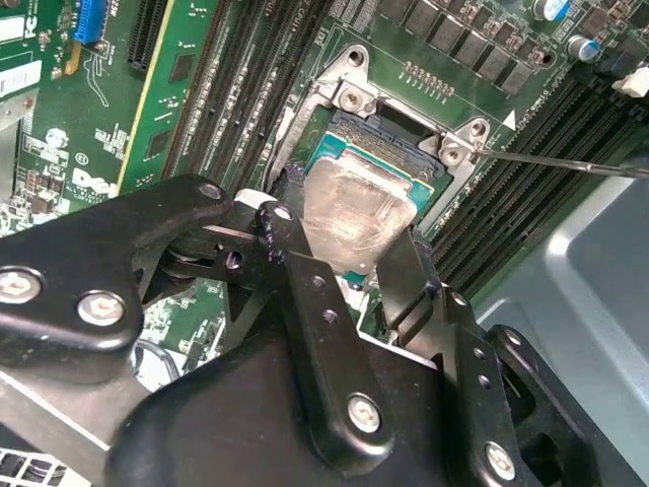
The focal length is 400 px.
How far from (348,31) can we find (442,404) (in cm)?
12.2

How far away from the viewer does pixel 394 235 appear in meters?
0.151

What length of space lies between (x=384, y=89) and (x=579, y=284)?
114 mm

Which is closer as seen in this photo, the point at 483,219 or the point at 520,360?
the point at 520,360

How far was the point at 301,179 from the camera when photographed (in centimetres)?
13.9

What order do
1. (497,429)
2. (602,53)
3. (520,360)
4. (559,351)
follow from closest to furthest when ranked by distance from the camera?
(497,429)
(520,360)
(602,53)
(559,351)

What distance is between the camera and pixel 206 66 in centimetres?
14.5

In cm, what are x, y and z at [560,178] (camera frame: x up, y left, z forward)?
(2.7, -10.1, 17.0)

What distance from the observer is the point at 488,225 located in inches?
7.19

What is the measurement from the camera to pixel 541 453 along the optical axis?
0.092 metres

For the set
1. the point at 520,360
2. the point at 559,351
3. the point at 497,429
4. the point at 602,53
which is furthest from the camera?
the point at 559,351

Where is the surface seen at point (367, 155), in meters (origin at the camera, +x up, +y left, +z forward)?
(0.030, -0.015, 0.138)

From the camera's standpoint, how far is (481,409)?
0.076m

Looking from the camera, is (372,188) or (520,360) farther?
(372,188)

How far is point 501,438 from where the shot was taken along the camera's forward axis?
0.235ft

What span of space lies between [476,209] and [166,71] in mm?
134

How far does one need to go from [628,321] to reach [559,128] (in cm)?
7.7

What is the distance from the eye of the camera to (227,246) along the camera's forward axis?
10.4 centimetres

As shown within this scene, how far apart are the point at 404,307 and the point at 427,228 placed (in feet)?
0.217

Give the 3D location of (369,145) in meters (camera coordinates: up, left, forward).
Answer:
(0.037, -0.018, 0.156)

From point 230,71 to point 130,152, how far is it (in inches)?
1.84

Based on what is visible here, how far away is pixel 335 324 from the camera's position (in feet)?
0.256
